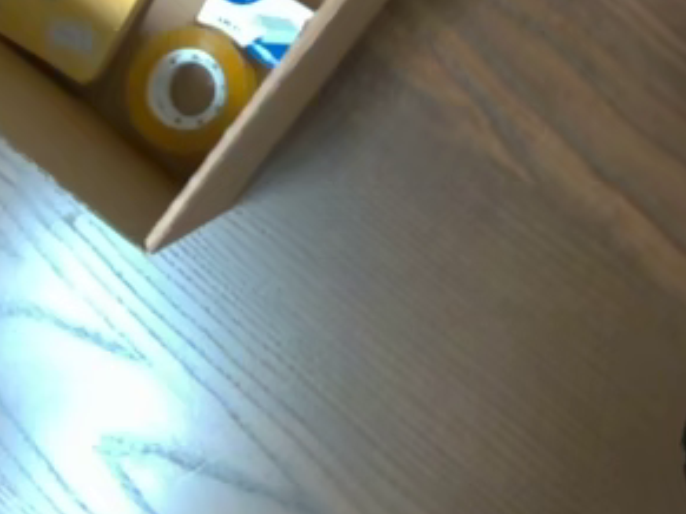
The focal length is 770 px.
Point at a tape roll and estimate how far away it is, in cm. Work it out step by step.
Pixel: (194, 50)
Edges: (145, 138), (225, 37)
Apparent size = √((225 - 145)² + (138 - 37)²) = 129 px
True size ≈ 5.8 cm
Distance = focal length · true size / apparent size = 770 · 5.8 / 129 = 34.6 cm
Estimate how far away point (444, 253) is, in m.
0.34
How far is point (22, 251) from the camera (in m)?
0.37
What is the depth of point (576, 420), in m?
0.34
